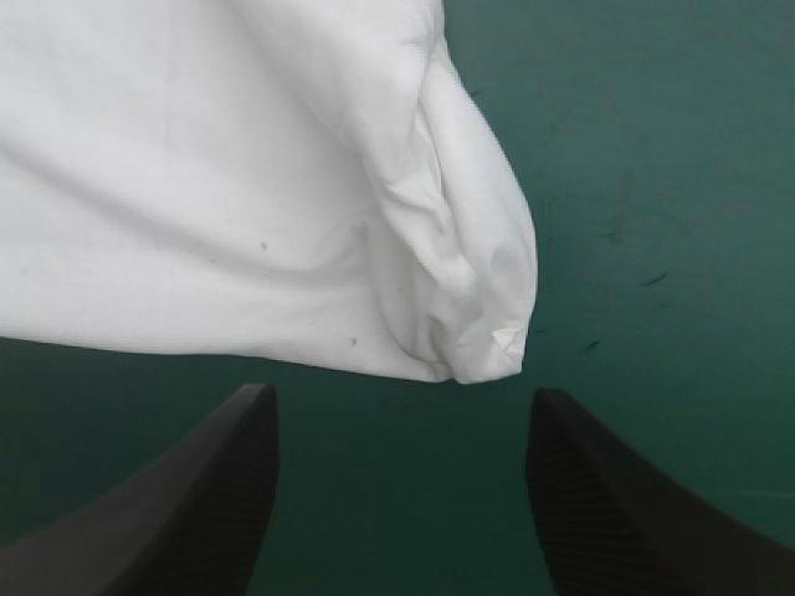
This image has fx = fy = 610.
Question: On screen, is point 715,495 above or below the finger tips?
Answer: below

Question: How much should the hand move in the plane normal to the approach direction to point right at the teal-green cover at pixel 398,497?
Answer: 0.1 centimeters left / 9.6 centimeters down

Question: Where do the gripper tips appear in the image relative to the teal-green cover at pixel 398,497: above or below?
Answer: above

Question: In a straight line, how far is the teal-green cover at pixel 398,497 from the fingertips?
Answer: 13.3 centimeters

